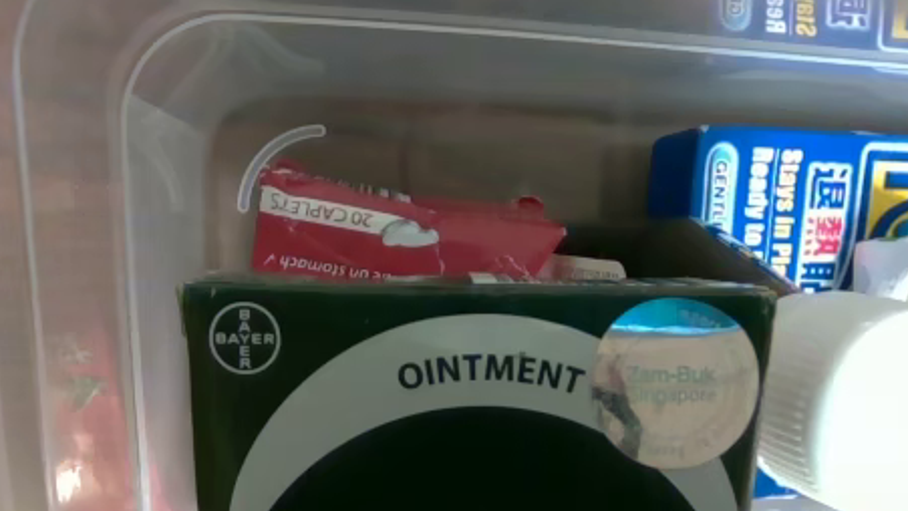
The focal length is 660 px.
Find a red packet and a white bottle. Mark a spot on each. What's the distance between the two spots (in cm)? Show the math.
Red packet: pixel (341, 232), depth: about 14.1 cm
White bottle: pixel (878, 383), depth: about 8.3 cm
Gap across the image: about 8.4 cm
Depth gap = 14.1 - 8.3 = 5.8 cm
Distance = sqrt(gap across the image^2 + depth gap^2) = sqrt(8.4^2 + 5.8^2) = 10.2 cm
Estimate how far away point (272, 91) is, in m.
0.168
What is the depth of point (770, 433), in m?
0.092
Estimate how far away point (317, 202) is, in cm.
14.0
